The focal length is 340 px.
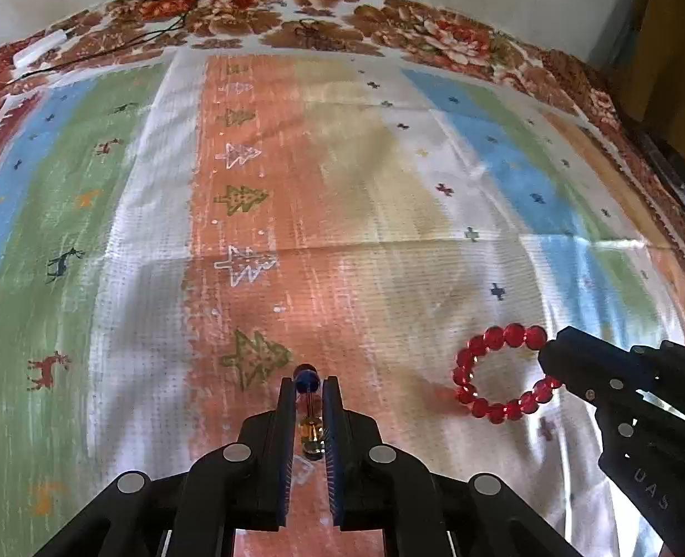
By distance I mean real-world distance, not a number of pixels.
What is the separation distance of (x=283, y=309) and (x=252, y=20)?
0.65 meters

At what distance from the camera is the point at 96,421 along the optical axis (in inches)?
5.63

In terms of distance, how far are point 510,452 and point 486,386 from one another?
0.162ft

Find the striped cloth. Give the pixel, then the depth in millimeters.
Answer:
[358, 190], 291 millimeters

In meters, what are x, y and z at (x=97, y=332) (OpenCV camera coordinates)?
(-0.153, 0.032, 0.173)

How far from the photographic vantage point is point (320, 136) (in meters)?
0.33

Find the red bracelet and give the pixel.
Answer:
(497,373)

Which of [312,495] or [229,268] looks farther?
[229,268]

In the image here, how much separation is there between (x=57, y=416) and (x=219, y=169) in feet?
0.78

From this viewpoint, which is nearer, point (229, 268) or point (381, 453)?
point (381, 453)

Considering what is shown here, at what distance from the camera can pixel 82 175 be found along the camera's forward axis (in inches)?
9.76

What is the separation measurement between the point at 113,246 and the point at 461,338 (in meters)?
0.26

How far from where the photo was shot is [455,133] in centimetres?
40.0

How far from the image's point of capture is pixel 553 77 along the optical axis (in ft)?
2.37

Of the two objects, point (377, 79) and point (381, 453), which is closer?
point (381, 453)

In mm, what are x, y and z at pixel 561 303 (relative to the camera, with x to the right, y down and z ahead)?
(204, 18, 269)

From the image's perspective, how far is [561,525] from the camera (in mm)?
153

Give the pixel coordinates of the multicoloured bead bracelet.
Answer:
(305, 379)

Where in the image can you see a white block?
(42,49)

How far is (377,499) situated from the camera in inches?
2.57

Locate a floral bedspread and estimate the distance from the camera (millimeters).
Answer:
(358,29), 584 millimeters

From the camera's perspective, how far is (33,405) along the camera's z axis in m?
0.13
